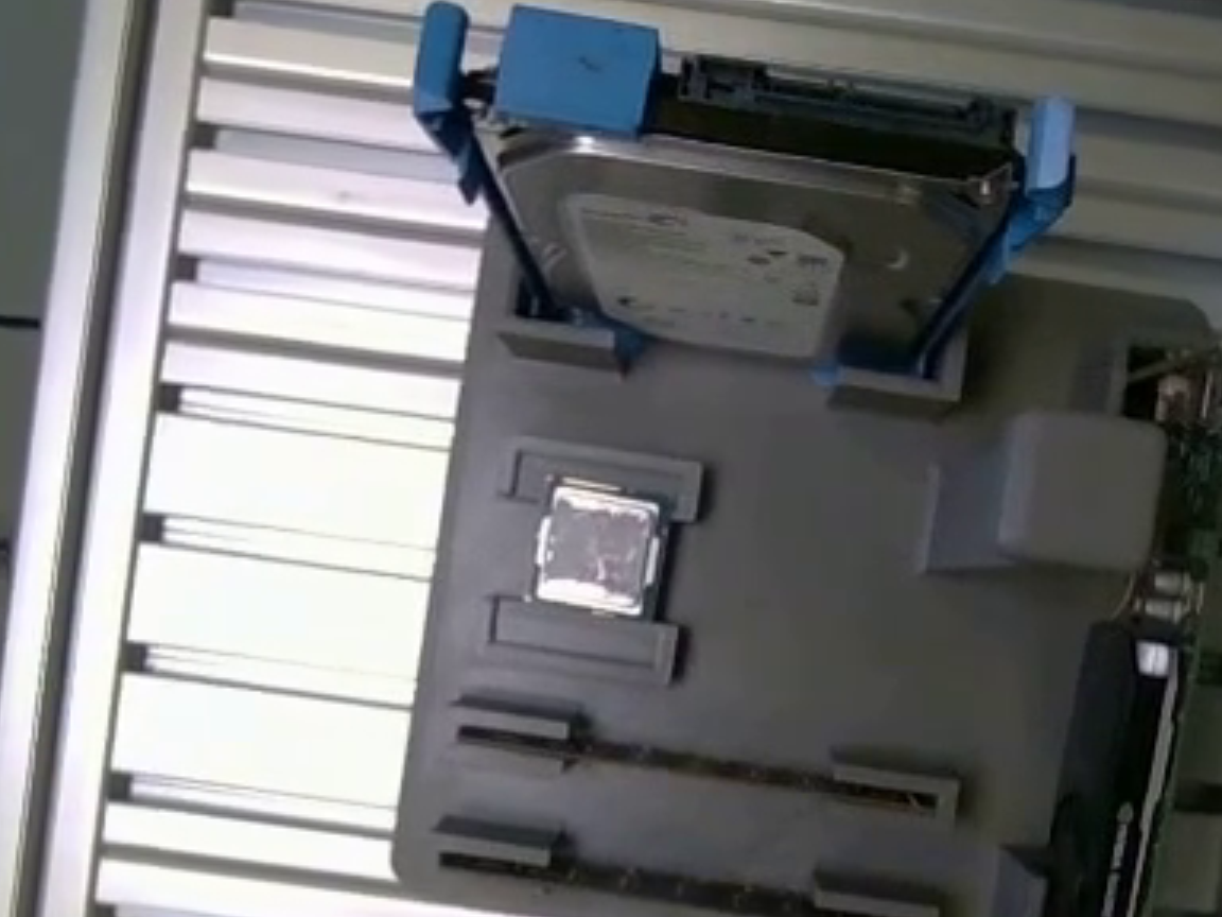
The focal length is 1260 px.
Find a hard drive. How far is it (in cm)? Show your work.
Location: (714, 205)
Endpoints: (451, 155), (1012, 257)
Size in pixels = √((1012 − 451)² + (257 − 155)²) = 570 px
Physical size ≈ 11.0 cm
Distance = focal length × physical size ÷ size in pixels = 1260 × 11.0 ÷ 570 = 24.3 cm
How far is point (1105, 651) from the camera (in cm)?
32.1
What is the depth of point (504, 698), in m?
0.364
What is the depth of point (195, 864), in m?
0.376
